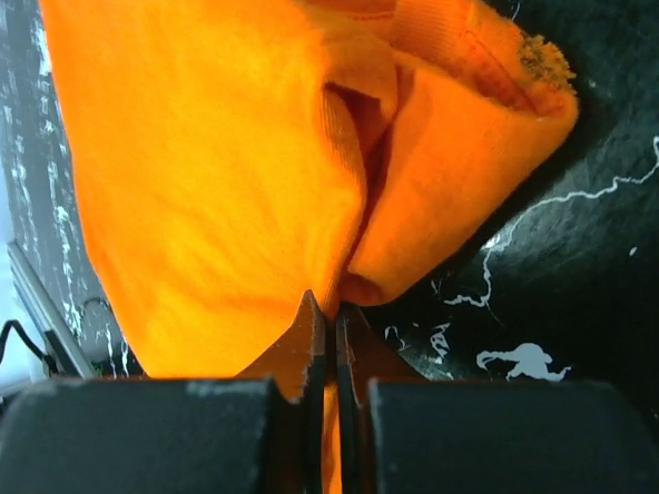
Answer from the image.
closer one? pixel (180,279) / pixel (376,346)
Pixel (376,346)
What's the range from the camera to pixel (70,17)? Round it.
21cm
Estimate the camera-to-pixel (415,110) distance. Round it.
10cm
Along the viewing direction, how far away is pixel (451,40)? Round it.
10cm
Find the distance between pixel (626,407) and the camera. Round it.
3cm
